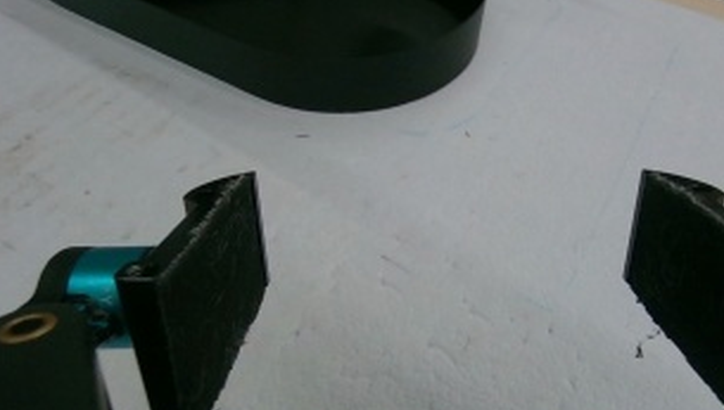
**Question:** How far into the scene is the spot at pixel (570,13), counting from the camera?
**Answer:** 30.9 cm

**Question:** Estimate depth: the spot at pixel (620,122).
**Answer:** 24.4 cm

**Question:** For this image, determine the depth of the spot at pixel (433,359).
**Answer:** 16.7 cm

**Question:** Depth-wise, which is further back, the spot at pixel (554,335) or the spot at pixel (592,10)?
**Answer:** the spot at pixel (592,10)

